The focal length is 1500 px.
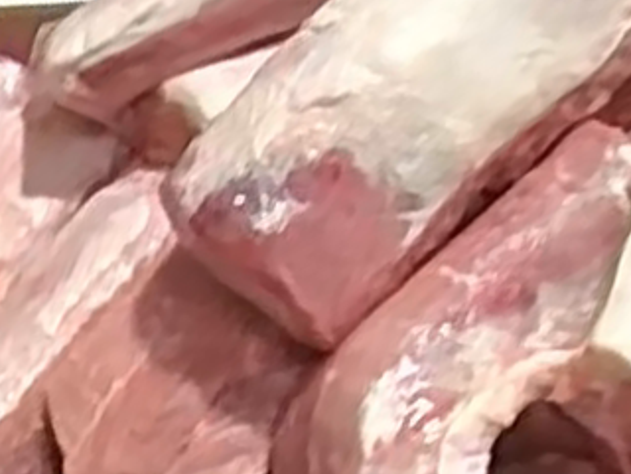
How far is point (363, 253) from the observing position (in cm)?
77.5

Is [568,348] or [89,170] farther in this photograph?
[89,170]

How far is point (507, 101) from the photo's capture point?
80.4cm

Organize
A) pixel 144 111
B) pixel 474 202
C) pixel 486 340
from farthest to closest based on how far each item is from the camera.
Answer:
pixel 144 111, pixel 474 202, pixel 486 340

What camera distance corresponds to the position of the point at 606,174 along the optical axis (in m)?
0.82

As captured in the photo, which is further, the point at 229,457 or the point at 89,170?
the point at 89,170

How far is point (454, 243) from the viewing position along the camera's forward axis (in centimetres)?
78.9

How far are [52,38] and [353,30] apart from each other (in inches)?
9.20

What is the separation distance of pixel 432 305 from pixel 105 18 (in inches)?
11.34

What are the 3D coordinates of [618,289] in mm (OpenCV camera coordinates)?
(147, 26, 746)

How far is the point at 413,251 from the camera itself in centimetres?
78.9

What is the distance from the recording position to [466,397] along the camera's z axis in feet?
2.32

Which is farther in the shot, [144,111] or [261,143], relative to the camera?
[144,111]

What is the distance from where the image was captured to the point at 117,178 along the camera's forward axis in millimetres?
970

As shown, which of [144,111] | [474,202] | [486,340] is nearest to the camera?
[486,340]

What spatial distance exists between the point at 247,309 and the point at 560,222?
17.2 centimetres

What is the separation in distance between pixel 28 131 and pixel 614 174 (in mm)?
399

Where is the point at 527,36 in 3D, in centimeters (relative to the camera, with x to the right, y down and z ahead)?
(11.2, -10.6, 81.5)

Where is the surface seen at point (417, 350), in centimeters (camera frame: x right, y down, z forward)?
(4.9, 5.5, 73.3)

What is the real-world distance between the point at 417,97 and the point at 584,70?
10.4cm

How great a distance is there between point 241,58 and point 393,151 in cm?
18.5

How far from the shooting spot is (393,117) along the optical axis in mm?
788

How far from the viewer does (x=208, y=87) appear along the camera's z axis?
957 millimetres
